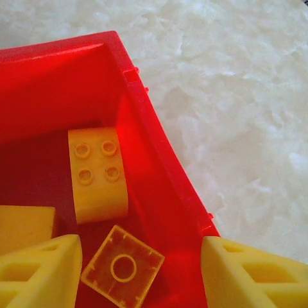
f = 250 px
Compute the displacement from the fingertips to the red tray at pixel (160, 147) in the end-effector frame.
Head 0.3 inches right, 0.9 inches up and 1.7 inches forward.
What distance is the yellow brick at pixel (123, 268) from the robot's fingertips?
Something like 1.8 inches.
